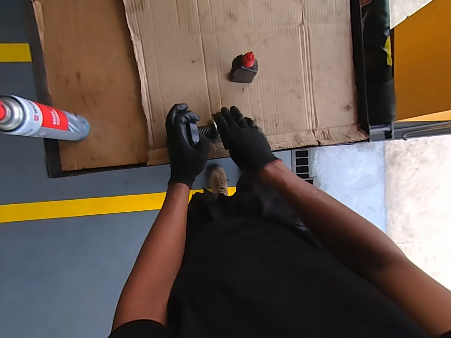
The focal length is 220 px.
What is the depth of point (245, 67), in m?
0.495
